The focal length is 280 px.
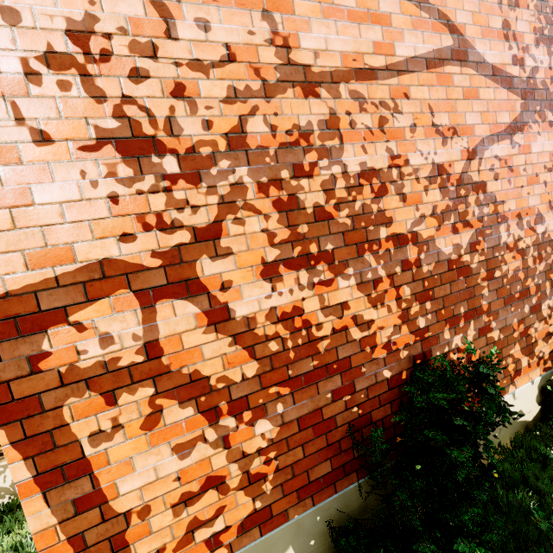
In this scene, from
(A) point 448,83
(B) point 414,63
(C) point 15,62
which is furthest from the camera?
(A) point 448,83

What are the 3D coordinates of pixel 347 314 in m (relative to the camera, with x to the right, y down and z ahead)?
(0.65, 0.35, 2.53)

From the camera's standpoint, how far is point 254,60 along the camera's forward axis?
210 centimetres

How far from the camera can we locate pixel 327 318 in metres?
2.45

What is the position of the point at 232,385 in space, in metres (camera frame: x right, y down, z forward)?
(-0.35, 0.86, 2.17)

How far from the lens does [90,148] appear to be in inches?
68.9

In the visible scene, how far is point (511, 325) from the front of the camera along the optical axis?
3420 millimetres

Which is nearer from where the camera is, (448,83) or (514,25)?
(448,83)

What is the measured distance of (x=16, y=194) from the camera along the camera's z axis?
163 centimetres

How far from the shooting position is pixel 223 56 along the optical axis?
6.61ft

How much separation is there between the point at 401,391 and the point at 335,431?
81cm

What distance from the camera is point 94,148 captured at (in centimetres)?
176

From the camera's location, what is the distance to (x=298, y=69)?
223 cm

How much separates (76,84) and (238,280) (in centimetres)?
160

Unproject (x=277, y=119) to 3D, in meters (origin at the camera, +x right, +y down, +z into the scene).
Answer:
(0.01, -1.24, 2.19)

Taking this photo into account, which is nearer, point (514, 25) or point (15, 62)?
point (15, 62)

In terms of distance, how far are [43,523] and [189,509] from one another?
0.91 m

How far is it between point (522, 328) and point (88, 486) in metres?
4.73

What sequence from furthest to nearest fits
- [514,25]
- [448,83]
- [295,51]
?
[514,25] > [448,83] > [295,51]

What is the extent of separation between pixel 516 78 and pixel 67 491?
5.74 m

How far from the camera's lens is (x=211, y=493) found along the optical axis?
2148 millimetres

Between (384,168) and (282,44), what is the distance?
1.33 meters
